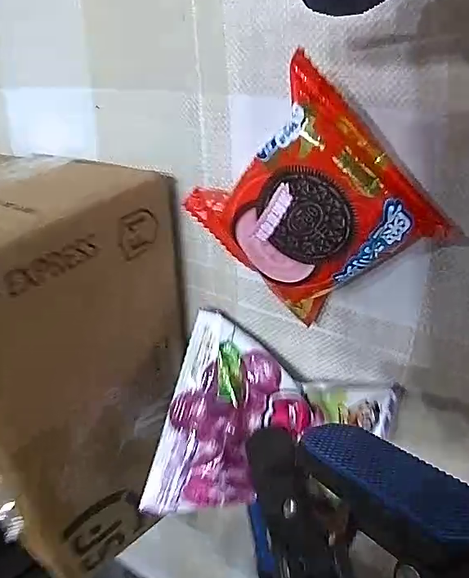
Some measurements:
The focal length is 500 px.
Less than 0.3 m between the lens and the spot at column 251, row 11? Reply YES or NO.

YES

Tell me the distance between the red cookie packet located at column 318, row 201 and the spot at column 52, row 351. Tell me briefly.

About 0.10 m, straight-line.

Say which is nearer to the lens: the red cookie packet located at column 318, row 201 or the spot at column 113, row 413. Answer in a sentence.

The red cookie packet located at column 318, row 201 is nearer.

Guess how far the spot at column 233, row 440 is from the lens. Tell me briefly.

Close to 0.18 m.

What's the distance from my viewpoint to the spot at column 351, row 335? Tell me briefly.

About 0.18 m.

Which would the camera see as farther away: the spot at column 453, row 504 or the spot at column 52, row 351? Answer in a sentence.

The spot at column 52, row 351 sits farther back.

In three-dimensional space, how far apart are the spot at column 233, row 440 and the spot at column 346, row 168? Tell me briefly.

About 0.11 m, straight-line.

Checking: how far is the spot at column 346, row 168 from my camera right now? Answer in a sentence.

The spot at column 346, row 168 sits about 0.12 m away.

